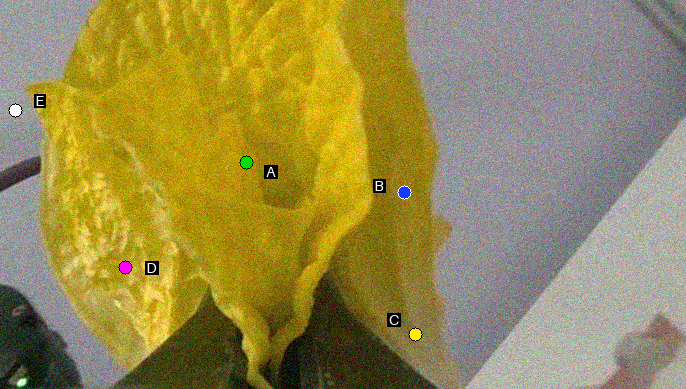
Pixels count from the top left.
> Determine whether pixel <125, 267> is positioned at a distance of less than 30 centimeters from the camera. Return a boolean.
true
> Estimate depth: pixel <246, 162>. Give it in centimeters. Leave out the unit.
11.3
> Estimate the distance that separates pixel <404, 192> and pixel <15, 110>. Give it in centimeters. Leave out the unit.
70.5
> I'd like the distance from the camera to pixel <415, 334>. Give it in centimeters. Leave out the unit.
11.8
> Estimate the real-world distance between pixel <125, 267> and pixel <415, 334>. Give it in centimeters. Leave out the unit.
5.2
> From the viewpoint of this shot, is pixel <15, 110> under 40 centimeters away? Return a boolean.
false
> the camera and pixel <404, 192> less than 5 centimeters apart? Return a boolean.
false
